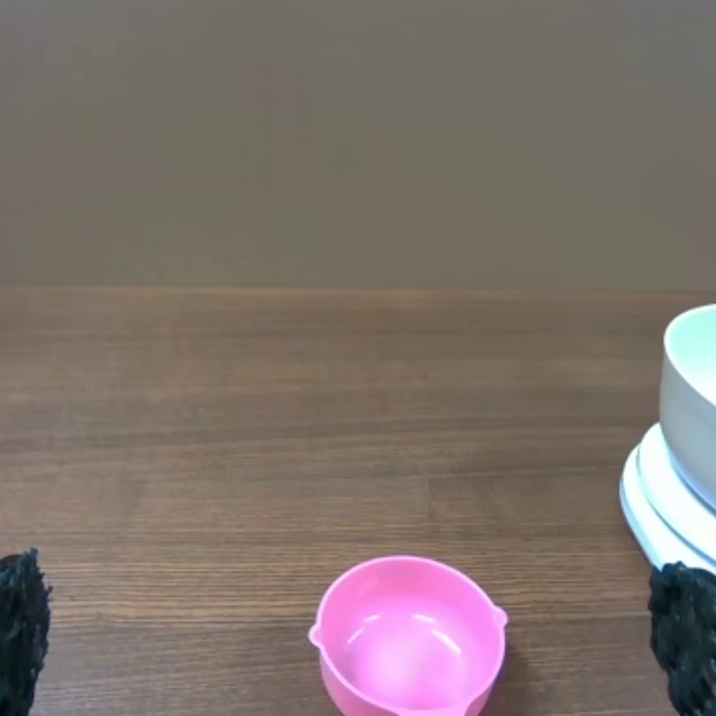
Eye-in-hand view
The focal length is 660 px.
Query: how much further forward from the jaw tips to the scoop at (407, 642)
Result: 0.127 metres
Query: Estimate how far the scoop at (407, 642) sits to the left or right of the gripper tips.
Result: right 0.019 metres
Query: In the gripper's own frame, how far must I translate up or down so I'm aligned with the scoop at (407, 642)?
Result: down 0.157 metres
